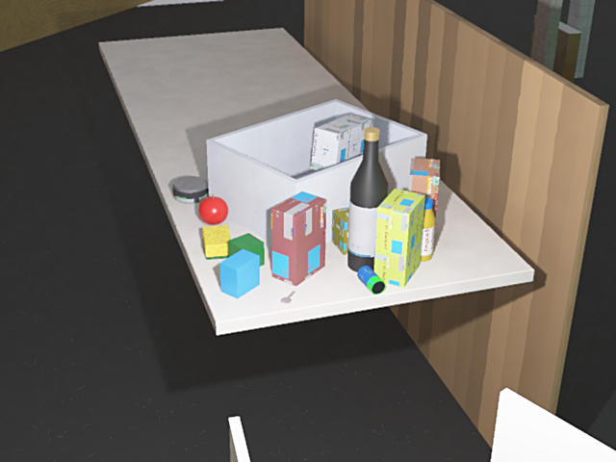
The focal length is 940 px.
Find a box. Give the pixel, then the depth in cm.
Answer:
(298, 238), 182.6 cm

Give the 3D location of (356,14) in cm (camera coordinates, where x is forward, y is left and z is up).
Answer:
(296.7, -15.4, 68.4)

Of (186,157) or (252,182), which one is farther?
(186,157)

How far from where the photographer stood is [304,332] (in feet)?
9.565

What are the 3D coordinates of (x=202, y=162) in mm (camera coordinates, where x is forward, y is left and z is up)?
(2399, 270, 176)

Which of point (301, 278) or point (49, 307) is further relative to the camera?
point (49, 307)

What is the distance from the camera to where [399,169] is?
2116 mm

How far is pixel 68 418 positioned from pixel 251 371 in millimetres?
531

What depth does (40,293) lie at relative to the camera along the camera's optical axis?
309.9 centimetres

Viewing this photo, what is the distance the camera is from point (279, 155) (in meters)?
2.249

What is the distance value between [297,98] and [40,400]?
114.3 cm

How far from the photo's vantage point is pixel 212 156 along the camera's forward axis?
2096 millimetres

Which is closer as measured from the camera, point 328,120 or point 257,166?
point 257,166

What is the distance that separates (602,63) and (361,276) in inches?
153.93

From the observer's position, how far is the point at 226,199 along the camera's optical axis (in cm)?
210.8

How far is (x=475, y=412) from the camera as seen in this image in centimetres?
251.9

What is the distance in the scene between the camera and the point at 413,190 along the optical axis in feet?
6.473

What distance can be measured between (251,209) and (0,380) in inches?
43.29

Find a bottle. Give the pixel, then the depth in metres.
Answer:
(366, 204), 1.845 metres
